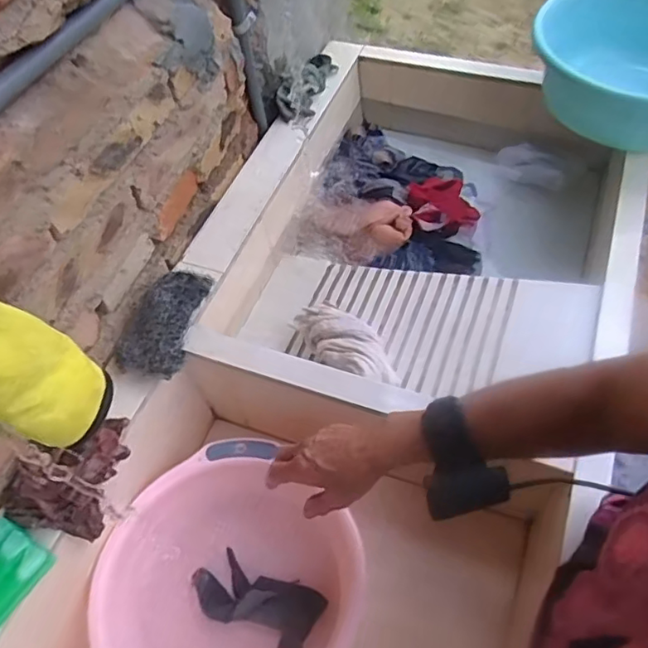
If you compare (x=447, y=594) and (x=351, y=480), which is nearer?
(x=351, y=480)

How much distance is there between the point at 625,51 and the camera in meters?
1.09

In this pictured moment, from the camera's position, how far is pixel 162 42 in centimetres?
67.7

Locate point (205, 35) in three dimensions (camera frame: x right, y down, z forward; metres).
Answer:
(-0.151, -0.370, 0.745)

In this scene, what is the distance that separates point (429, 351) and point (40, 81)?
20.54 inches

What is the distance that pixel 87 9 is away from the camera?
1.831 ft

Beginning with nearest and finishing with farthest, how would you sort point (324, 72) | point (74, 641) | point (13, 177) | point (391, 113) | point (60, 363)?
point (60, 363) < point (13, 177) < point (74, 641) < point (324, 72) < point (391, 113)

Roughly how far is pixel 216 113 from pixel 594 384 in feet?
2.10

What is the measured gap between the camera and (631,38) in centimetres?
109.6

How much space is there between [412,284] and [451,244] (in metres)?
0.12

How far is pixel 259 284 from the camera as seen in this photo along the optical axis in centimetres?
88.0

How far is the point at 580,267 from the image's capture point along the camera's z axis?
3.333 ft

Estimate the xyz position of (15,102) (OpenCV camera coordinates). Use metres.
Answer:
(-0.276, -0.199, 0.530)

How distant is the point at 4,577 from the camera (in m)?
0.56

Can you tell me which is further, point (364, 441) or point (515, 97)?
point (515, 97)

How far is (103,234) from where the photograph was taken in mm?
657

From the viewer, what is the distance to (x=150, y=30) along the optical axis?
658 millimetres

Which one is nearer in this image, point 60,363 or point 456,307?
point 60,363

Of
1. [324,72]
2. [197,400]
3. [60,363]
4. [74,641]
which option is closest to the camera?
[60,363]

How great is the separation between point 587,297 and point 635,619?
1.667ft

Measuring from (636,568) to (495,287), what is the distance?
521 mm

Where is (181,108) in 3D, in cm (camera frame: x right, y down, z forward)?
(-17.9, -27.0, 73.4)

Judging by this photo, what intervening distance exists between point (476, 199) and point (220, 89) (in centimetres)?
48.5
